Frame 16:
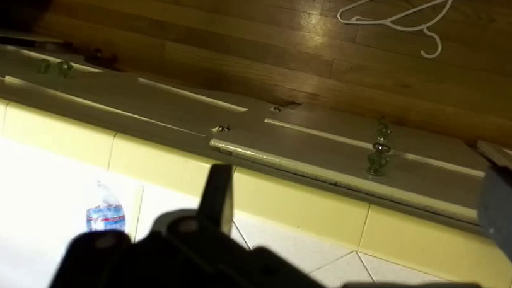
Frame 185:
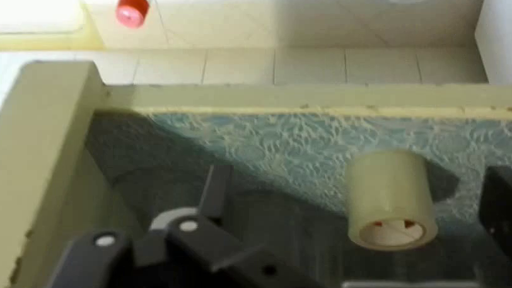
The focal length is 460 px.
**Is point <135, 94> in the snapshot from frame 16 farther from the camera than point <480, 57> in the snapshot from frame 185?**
yep

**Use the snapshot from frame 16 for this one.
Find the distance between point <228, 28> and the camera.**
142.2 cm

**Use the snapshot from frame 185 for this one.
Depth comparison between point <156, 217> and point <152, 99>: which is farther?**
point <156, 217>

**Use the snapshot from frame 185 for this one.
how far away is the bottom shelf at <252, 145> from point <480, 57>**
52.3 cm

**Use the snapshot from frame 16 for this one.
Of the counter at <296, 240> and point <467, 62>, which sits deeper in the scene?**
point <467, 62>

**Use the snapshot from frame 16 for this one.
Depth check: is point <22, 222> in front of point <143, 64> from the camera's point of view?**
yep

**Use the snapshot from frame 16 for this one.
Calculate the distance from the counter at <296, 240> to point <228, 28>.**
101.9 cm

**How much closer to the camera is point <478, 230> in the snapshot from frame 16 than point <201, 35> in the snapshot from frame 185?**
24.4 cm

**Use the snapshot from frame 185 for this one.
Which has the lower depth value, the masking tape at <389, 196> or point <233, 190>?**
the masking tape at <389, 196>

